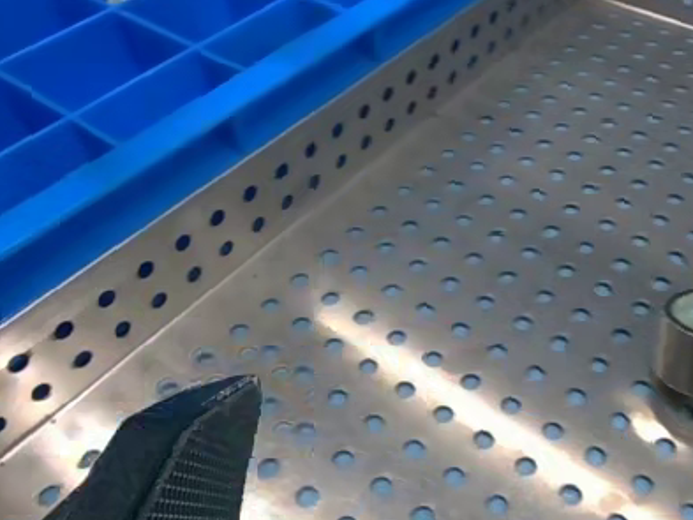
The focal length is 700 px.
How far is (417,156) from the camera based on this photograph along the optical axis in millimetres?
333

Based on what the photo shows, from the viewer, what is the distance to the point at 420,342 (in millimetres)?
256

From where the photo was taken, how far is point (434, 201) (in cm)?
31.0

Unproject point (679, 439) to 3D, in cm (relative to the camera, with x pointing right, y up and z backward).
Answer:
(11.1, -6.0, -21.9)

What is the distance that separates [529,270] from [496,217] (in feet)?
0.108

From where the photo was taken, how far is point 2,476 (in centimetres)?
23.0

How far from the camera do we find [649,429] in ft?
0.731

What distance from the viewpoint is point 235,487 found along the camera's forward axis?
0.092m

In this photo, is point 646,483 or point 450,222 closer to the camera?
point 646,483

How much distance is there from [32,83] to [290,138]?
0.468 ft

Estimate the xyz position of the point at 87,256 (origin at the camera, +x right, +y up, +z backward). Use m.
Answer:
(-0.087, 0.001, -0.245)

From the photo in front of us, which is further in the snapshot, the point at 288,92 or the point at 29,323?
the point at 288,92

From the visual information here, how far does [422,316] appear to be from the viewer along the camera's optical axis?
266mm

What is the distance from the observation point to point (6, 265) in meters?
0.223

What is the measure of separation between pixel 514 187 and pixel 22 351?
0.205 m

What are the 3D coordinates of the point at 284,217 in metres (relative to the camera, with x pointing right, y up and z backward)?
(-0.025, 0.017, -0.299)

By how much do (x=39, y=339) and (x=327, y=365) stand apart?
93mm

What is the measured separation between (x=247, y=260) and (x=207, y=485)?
0.699 ft

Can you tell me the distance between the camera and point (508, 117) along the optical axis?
1.139 ft
